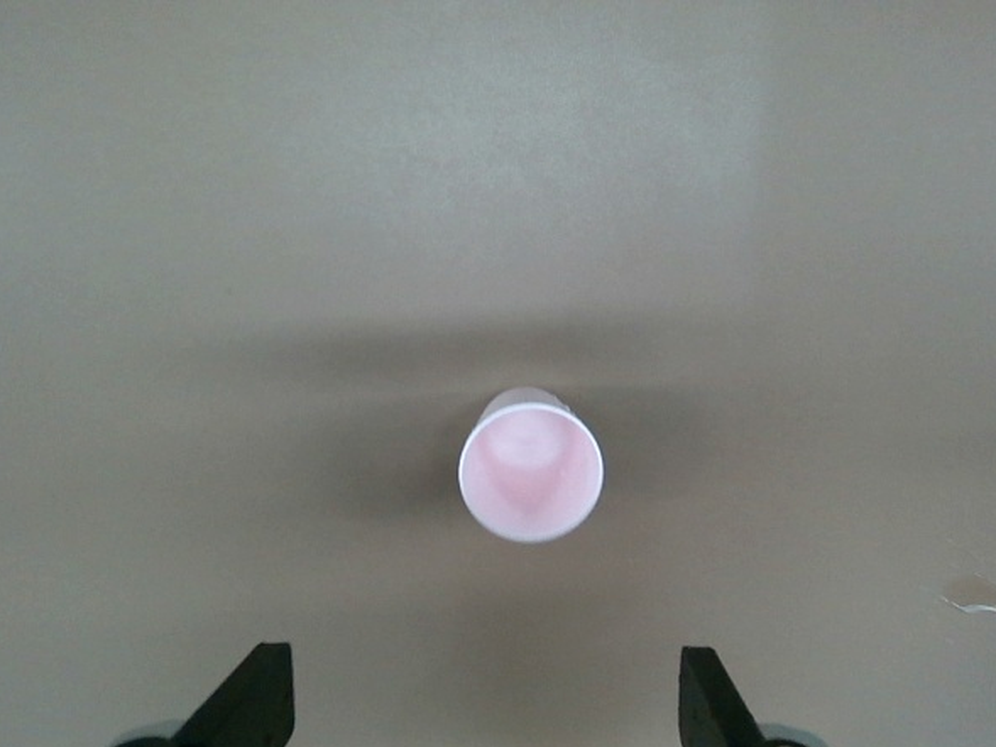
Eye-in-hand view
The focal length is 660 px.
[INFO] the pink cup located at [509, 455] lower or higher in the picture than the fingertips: higher
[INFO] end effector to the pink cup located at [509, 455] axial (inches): 9.8
